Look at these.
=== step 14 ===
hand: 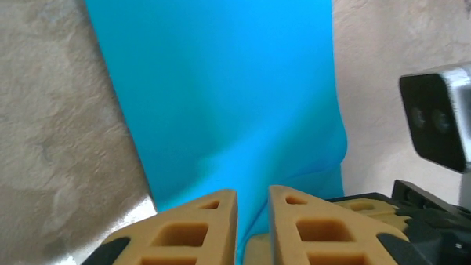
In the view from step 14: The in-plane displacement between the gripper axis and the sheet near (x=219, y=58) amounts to 1.0 centimeters left and 3.6 centimeters up.
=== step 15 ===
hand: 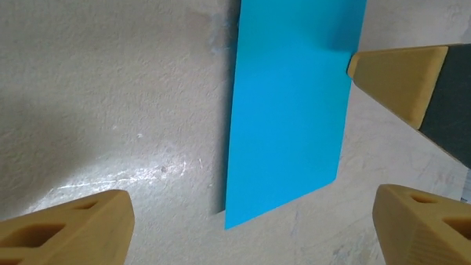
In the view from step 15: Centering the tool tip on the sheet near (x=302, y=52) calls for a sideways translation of 2.8 centimeters right.
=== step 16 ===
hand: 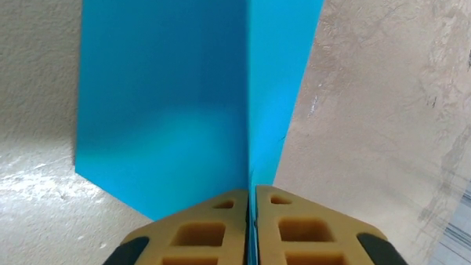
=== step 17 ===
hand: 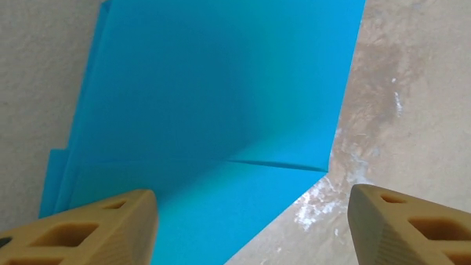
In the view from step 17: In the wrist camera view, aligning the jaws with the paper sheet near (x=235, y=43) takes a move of 0.5 centimeters left and 4.0 centimeters up.
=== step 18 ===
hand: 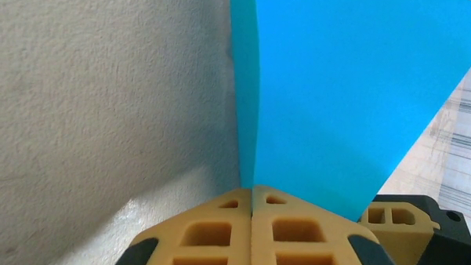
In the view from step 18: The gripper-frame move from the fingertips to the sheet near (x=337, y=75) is 2.9 centimeters right, 3.0 centimeters up and 2.6 centimeters forward.
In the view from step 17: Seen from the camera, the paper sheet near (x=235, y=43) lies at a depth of 10.5 centimeters.
